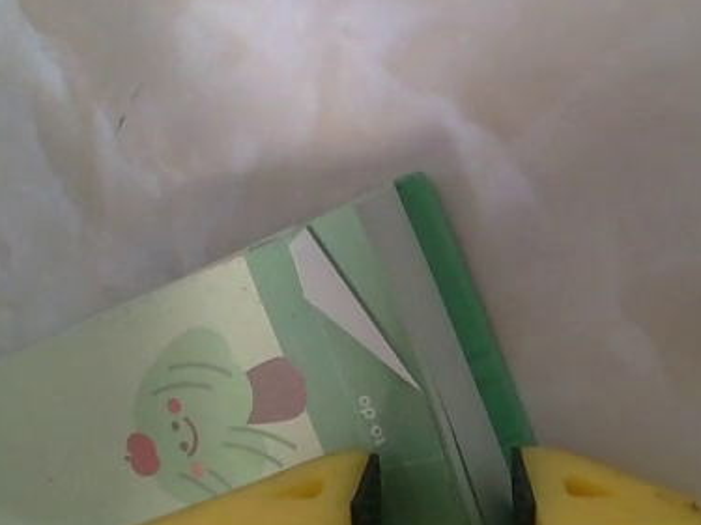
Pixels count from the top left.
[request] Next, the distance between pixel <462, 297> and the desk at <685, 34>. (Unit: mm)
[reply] About 43 mm
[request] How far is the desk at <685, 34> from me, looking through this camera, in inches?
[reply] About 3 in
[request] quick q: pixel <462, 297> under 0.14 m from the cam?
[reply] Yes
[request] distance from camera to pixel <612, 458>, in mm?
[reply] About 91 mm
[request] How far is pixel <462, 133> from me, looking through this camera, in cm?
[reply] About 10 cm
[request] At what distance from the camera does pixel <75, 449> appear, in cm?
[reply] About 13 cm
